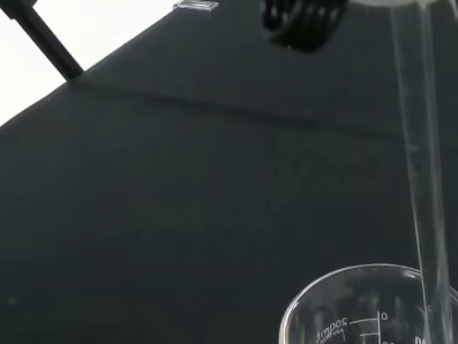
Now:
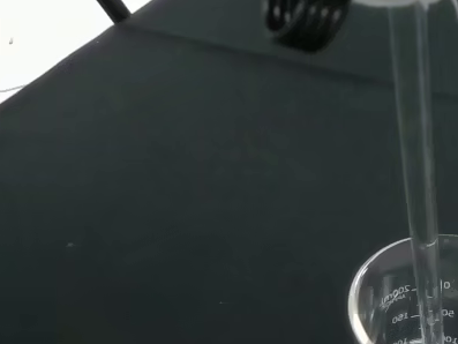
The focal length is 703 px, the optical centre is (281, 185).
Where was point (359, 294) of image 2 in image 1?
[289, 331]
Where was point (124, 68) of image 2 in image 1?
[74, 123]
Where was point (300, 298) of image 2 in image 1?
[248, 343]
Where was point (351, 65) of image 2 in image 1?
[300, 111]
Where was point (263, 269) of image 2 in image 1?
[211, 315]
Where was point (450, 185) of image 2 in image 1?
[398, 223]
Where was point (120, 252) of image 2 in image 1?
[64, 305]
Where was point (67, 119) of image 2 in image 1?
[15, 175]
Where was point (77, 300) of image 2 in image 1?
out of view
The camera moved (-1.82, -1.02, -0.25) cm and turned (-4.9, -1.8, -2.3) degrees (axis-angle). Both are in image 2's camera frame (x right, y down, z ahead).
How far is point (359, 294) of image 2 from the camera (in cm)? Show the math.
Same point in image 1: (289, 331)
Lens distortion: small
Without the rotation = (289, 331) rotated by (4.9, 1.8, 2.3) degrees = (306, 270)
Disparity in x = 306 − 359 = -53 px
Pixels from centre = 306 − 281 = 25 px
Depth = (focal length × move right − pixels from centre × move ahead) ÷ disparity = (703 × (-1.82) − 25 × (-0.25)) ÷ (-53) = (-1279.46 − (-6.25)) ÷ (-53) = -1273.21 ÷ (-53) = 24.0 cm
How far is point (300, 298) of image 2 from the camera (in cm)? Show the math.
Same point in image 1: (248, 343)
Lens distortion: small
Without the rotation = (248, 343) rotated by (4.9, 1.8, 2.3) degrees = (265, 280)
Disparity in x = 265 − 300 = -35 px
Pixels from centre = 265 − 281 = -16 px
Depth = (focal length × move right − pixels from centre × move ahead) ÷ disparity = (703 × (-1.82) − (-16) × (-0.25)) ÷ (-35) = (-1279.46 − 4) ÷ (-35) = -1283.46 ÷ (-35) = 36.7 cm
